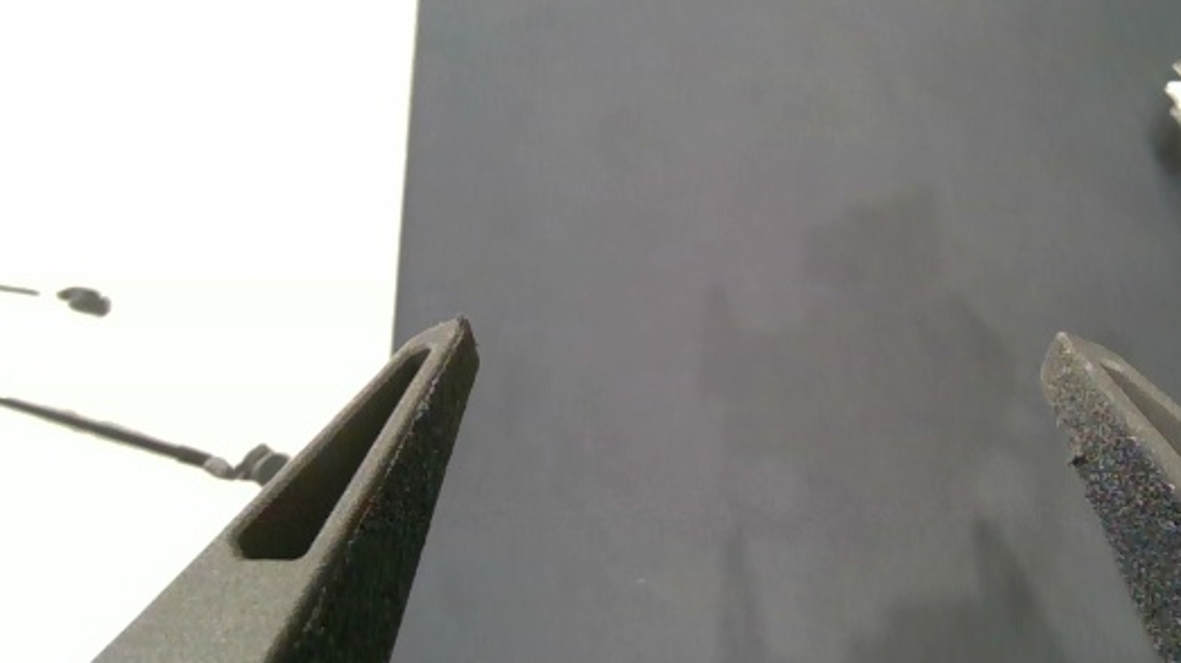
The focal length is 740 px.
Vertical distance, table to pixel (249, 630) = 26 centimeters
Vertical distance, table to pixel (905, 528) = 0 centimeters
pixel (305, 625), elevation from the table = 26 centimeters
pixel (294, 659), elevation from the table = 26 centimeters
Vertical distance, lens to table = 32 centimeters
